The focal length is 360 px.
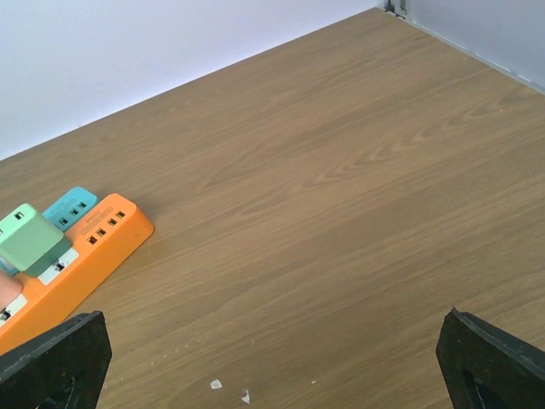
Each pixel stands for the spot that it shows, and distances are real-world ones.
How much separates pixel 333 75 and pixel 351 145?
0.137 m

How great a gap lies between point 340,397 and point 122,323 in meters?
0.173

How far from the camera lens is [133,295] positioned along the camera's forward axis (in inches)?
11.56

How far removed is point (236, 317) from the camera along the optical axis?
25.6 cm

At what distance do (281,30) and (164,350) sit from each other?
1.586ft

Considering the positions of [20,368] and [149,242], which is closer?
[20,368]

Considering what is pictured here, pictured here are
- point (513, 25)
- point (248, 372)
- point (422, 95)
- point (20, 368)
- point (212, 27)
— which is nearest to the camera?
point (20, 368)

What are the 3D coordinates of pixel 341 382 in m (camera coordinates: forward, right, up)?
(0.210, 0.041, -0.105)

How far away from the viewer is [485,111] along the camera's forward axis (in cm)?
33.2

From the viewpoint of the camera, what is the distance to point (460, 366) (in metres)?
0.086

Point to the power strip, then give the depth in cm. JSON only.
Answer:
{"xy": [72, 256], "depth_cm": 29.6}

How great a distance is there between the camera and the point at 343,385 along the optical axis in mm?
209

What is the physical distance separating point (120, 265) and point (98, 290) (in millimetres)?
27

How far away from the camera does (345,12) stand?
56.7 centimetres

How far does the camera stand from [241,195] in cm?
34.0

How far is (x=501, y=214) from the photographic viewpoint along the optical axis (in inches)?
10.11

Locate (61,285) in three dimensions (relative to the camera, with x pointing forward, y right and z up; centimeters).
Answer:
(28.3, -16.7, -6.4)

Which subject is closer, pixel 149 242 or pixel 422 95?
pixel 149 242
